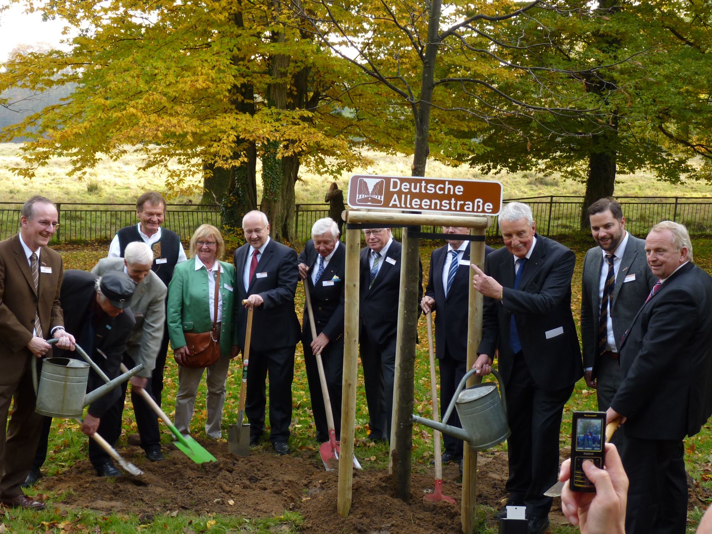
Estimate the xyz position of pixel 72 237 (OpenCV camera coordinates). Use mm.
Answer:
(-8746, -895, 20526)

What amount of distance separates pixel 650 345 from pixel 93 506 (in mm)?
3658

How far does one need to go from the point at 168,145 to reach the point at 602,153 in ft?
37.4

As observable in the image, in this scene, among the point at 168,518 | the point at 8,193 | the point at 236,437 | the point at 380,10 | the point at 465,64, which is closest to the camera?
the point at 168,518

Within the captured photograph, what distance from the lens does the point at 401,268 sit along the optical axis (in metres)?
4.40

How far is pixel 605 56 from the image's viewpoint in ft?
46.6

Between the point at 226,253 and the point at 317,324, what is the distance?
35.3 feet

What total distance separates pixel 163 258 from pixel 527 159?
625 inches

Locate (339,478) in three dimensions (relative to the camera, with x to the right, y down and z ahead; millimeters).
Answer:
(-103, 1348, 4268)

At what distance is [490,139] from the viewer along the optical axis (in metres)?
19.4

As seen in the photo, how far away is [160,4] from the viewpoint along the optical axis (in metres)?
13.0

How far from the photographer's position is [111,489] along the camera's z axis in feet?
15.7

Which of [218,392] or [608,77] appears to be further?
[608,77]

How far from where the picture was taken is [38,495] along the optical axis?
15.0 ft

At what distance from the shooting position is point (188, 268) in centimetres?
560

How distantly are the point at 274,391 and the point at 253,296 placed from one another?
0.95m

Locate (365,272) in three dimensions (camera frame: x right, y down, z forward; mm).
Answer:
(88, 47, 5955)

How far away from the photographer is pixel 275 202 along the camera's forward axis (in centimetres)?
1589

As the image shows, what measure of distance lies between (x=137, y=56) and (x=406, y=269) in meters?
9.74

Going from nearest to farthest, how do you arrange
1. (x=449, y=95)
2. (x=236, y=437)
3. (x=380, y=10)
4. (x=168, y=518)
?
(x=168, y=518)
(x=236, y=437)
(x=380, y=10)
(x=449, y=95)

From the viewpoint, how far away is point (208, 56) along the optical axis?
1238 cm

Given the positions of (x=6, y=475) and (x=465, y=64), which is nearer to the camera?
(x=6, y=475)

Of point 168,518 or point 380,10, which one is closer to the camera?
point 168,518
